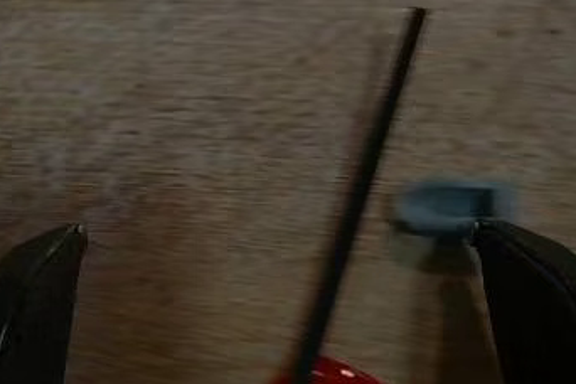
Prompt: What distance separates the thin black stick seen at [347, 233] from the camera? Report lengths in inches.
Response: 4.6 in.

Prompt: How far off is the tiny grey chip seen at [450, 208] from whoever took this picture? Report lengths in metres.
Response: 0.117 m.

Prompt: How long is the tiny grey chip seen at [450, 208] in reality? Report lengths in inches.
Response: 0.8 in.

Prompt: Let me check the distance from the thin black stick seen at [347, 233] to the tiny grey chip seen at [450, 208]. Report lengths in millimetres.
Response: 18 mm.

